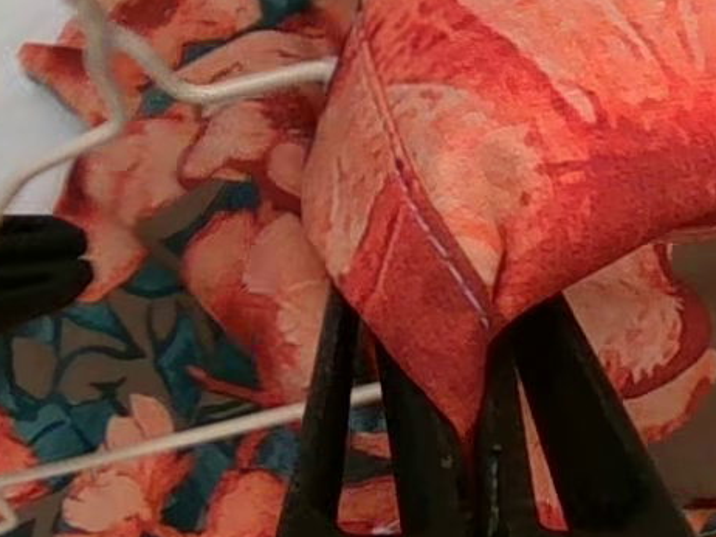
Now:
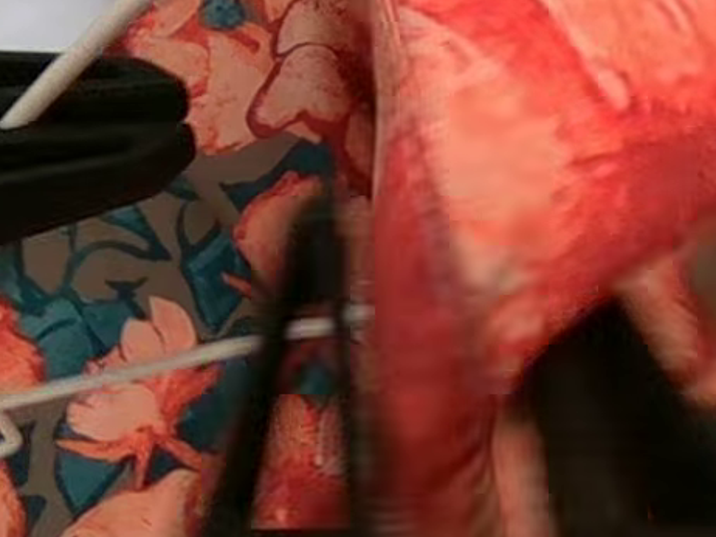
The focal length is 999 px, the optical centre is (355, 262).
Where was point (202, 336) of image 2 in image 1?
[178, 424]
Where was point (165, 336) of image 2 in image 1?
[145, 428]
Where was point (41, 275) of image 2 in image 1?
[30, 383]
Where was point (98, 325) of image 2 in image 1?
[85, 424]
